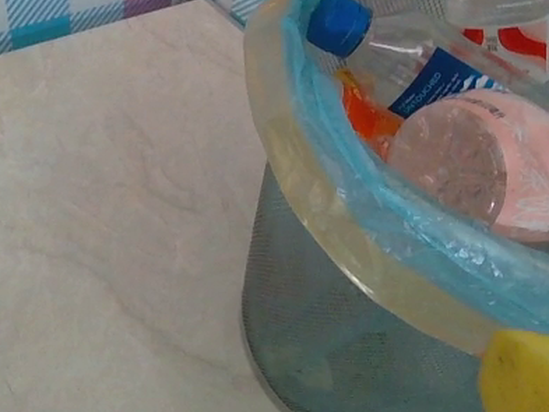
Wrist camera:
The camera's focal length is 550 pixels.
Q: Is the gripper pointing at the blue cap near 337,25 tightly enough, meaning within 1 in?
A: no
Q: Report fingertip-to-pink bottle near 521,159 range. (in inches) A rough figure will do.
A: approximately 6 in
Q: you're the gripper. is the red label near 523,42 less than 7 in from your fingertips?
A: no
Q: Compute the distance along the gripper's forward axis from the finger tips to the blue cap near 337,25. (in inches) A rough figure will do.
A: approximately 8 in
